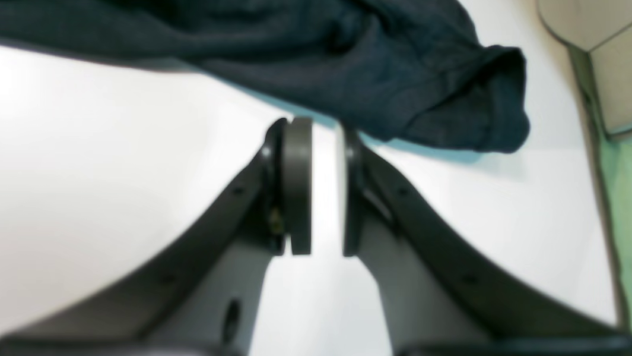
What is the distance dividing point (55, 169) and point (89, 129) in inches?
0.85

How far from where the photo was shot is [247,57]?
17.8cm

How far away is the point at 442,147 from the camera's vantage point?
200 millimetres

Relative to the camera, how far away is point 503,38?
0.281 meters

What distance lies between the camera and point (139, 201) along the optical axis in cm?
14.1

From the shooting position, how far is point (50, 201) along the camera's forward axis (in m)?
0.129

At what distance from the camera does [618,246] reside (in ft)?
0.798

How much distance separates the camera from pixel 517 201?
0.725 feet

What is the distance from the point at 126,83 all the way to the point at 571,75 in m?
0.372

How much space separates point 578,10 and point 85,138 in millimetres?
470

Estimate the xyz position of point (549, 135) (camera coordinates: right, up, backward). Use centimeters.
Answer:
(19.0, 3.4, -25.9)

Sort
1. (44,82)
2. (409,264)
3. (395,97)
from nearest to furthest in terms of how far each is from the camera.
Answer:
(409,264) → (44,82) → (395,97)

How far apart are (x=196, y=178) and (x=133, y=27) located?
7.9 centimetres

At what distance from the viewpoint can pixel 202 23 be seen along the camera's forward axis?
0.169 meters

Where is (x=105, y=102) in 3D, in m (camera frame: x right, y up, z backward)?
(-0.096, 0.035, -0.149)

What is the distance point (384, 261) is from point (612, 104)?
32.7 centimetres

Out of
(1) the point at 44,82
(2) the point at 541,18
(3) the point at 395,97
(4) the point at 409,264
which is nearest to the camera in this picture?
(4) the point at 409,264

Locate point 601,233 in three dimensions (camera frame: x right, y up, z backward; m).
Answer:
(0.217, -0.042, -0.242)

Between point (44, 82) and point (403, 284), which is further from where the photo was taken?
point (44, 82)

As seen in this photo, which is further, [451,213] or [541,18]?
[541,18]

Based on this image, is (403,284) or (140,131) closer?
(403,284)

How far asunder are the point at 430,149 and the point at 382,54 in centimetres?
6.8

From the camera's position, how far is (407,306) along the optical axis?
2.78 inches
